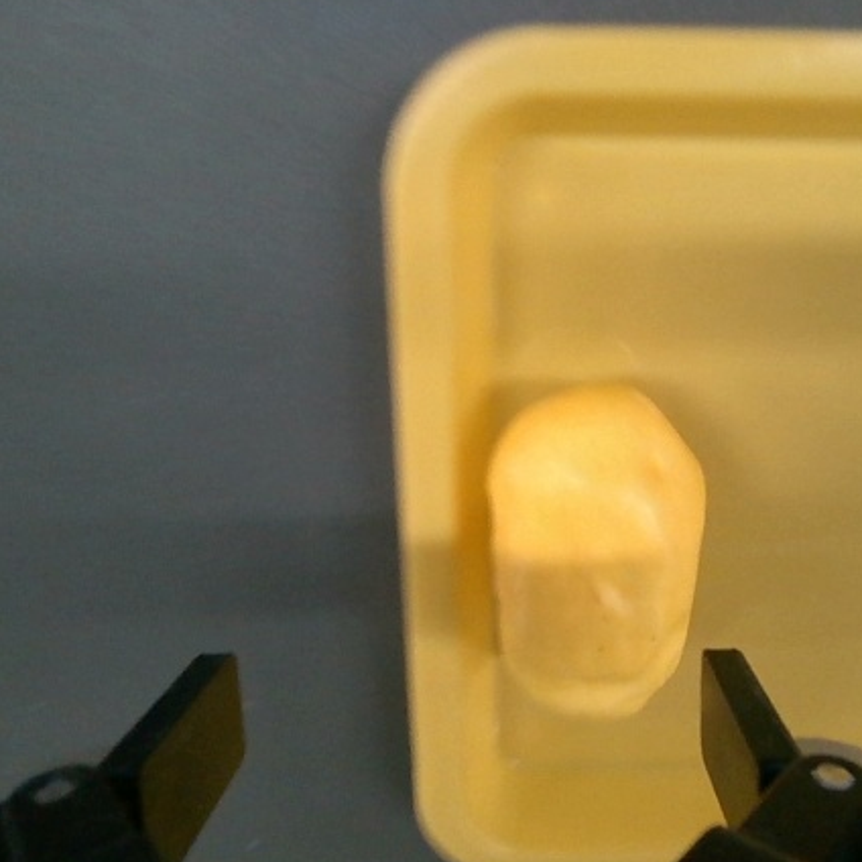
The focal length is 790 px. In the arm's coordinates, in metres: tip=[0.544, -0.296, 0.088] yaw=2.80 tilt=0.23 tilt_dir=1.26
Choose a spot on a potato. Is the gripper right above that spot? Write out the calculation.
Potato: pixel (594, 541)
Going straight down, the gripper lands at: (485, 539)
Error right in the picture ≈ 0.030 m
Error up in the picture ≈ 0.012 m
Picture right, in the arm's axes = (cos(yaw), sin(yaw)) = (cos(2.80), sin(2.80)) = (-0.942, 0.335)
Picture up, in the arm's axes = (-sin(yaw), cos(yaw)) = (-0.335, -0.942)
Move = error right × picture right + error up × picture up = 0.030 × (-0.942, 0.335) + 0.012 × (-0.335, -0.942) = (-0.032, -0.001) m
Goal = tip + move = (0.544, -0.296) + (-0.032, -0.001) = (0.512, -0.297) m
Distance to move = √((-0.032)² + (-0.001)²) = 0.032 m
Lined up (within 0.02 m)? 0.032 ≥ 0.02, so no
